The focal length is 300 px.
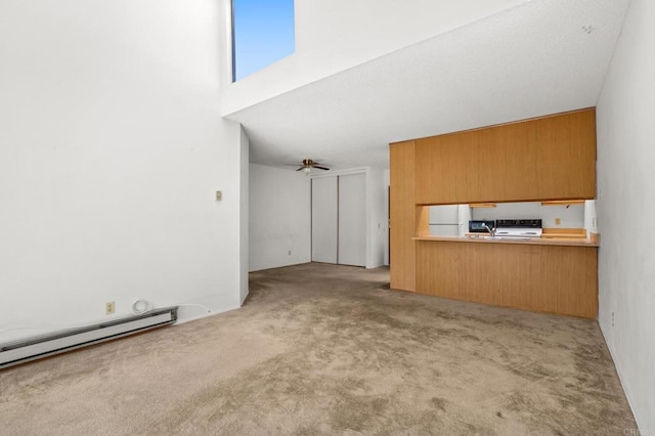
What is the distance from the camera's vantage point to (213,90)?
12.1 ft

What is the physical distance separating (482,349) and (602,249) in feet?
5.48

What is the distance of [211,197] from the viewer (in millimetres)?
3711

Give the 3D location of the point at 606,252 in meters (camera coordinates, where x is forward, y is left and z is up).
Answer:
(2.76, -2.56, -0.31)

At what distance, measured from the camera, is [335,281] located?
552cm

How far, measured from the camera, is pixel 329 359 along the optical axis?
2445 mm

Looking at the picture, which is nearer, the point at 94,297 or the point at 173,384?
the point at 173,384

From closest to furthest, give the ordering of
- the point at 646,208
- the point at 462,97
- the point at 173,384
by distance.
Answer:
the point at 646,208 → the point at 173,384 → the point at 462,97

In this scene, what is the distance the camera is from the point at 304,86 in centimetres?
286

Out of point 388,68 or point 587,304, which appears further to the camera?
point 587,304

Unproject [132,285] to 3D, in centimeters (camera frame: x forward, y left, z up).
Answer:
(304, 198, -68)

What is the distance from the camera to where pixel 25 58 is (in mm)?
2422

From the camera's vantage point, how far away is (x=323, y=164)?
6.78 metres

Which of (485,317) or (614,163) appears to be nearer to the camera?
(614,163)

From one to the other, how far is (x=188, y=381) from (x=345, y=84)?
2755 mm

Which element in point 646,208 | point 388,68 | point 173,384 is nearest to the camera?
point 646,208

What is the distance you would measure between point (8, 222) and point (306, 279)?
4.13 metres

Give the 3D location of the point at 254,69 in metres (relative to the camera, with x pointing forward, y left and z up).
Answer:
(3.39, 0.83, 1.68)

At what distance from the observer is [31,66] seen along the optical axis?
2.45m

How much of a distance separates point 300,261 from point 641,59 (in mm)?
6890

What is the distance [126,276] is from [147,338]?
0.64 meters

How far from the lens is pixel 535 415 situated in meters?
1.74

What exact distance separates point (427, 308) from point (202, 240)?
2952 millimetres
